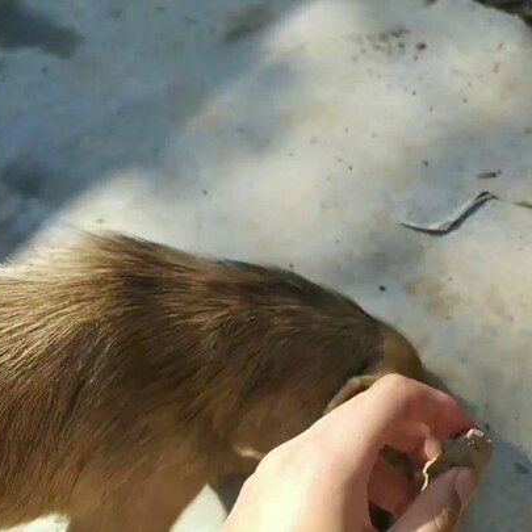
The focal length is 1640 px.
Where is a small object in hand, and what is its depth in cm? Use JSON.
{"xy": [460, 456], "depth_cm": 103.4}
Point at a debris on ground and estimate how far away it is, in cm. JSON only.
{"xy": [481, 201], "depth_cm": 147.6}
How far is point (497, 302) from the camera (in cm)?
140.4
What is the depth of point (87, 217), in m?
1.448
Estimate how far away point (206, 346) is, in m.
1.119
